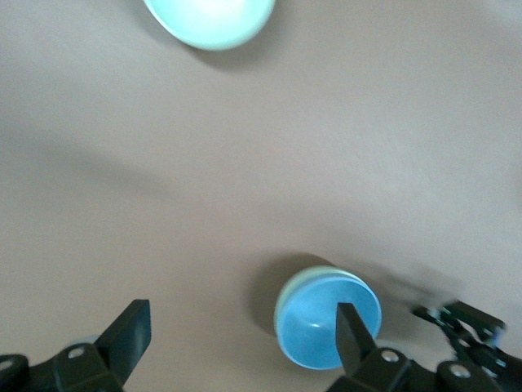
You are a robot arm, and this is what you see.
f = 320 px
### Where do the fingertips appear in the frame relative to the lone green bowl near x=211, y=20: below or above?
In the frame, the fingertips are below the lone green bowl near x=211, y=20.

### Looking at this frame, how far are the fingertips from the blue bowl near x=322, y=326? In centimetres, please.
Estimated at 32.5 cm.

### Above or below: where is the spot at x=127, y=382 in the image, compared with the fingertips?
In the image, the spot at x=127, y=382 is below the fingertips.

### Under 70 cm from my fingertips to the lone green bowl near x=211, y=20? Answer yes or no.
Yes

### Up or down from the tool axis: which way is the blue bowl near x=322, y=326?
To aim directly at the blue bowl near x=322, y=326, the end effector must shift, in its own frame, down.

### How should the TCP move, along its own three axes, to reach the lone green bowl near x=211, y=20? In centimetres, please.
It's 4.8 cm to the left, 24.6 cm up and 21.0 cm forward.

